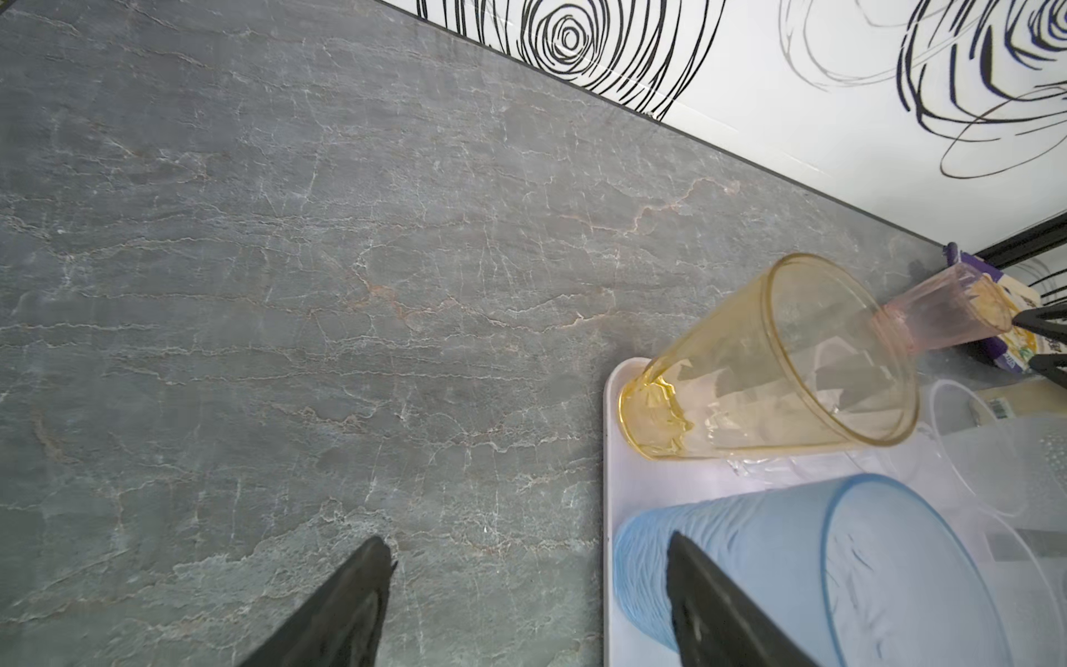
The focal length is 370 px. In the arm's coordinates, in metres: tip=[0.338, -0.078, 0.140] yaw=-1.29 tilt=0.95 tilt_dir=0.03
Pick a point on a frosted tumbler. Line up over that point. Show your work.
Frosted tumbler: pixel (791, 376)
Spot straight below the gripper: (447, 540)
Gap right in the picture ≈ 0.103 m
Gap up in the picture ≈ 0.054 m
Picture right, in the arm's axes = (cos(yaw), sin(yaw)) = (cos(-1.29), sin(-1.29)) = (0.277, -0.961)
Picture up, in the arm's axes = (-sin(yaw), cos(yaw)) = (0.961, 0.277)
Move = gap right × picture right + gap up × picture up = 0.103 × (0.277, -0.961) + 0.054 × (0.961, 0.277) = (0.080, -0.084) m
New position = tip + move = (0.338, -0.078) + (0.080, -0.084) = (0.418, -0.162) m
Length of the move = √(0.080² + (-0.084)²) = 0.116 m
Lined up to begin with (within 0.02 m)? 0.116 ≥ 0.02, so no
